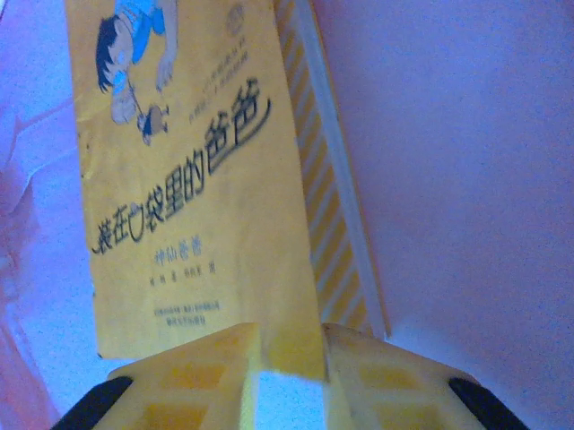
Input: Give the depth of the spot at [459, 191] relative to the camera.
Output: about 88 mm
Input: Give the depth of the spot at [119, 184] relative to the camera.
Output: about 166 mm
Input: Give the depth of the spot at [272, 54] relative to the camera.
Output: about 102 mm
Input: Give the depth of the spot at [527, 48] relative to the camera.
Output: about 79 mm
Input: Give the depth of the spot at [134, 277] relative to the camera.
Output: about 158 mm
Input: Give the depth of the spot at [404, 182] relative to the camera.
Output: about 94 mm
